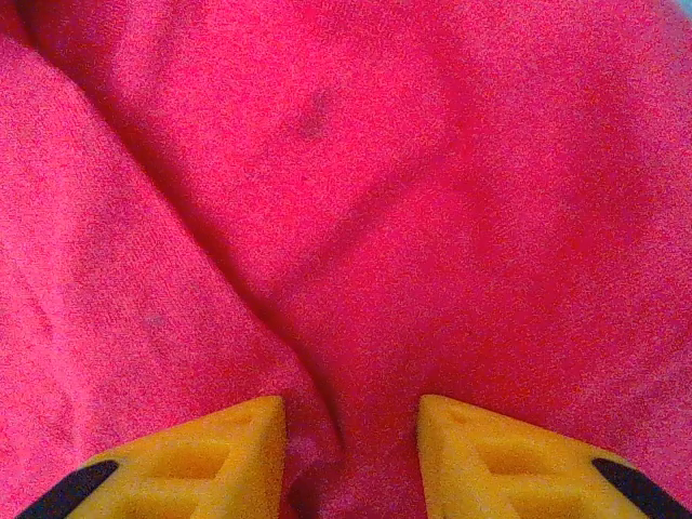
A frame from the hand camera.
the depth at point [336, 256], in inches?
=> 3.4 in
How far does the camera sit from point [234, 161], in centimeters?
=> 8.7 cm
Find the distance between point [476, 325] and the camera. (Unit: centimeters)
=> 8.3 cm
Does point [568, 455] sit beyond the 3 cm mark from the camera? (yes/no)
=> yes
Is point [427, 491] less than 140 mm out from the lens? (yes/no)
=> yes
